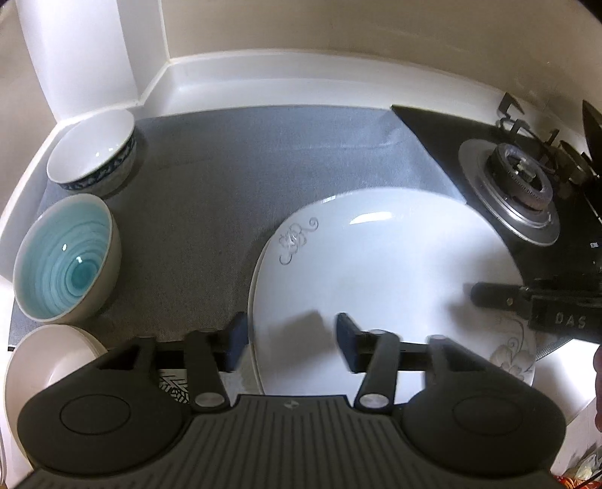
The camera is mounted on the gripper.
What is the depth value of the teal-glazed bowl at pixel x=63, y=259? 8.7 in
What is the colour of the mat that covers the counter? The mat is grey.
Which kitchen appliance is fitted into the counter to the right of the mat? Stove
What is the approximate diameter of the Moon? The Moon is approximately 3,474 kilometres in diameter.
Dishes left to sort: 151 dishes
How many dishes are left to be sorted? There are 151 dishes left to be sorted.
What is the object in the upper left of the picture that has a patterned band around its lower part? It is a white bowl.
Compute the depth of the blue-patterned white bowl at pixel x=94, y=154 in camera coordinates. 10.6 in
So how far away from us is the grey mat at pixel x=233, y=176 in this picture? 11.3 in
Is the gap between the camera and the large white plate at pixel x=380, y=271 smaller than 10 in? yes
